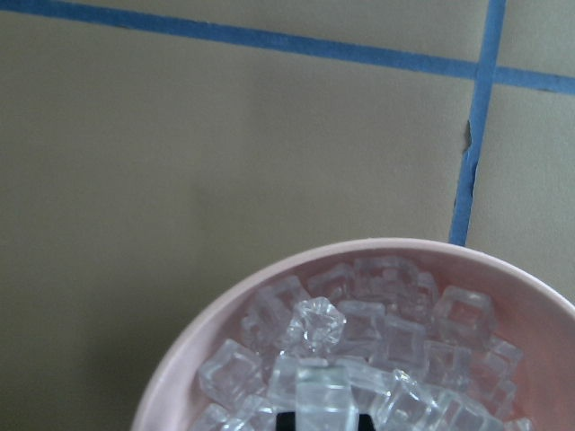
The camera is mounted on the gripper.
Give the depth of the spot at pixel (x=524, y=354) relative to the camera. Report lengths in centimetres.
approximately 20.3 cm
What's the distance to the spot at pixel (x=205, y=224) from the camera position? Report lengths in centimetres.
approximately 24.9 cm
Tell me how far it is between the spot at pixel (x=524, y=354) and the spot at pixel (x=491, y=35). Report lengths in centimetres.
approximately 17.8 cm
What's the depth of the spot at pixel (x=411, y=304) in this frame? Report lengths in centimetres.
approximately 20.1 cm
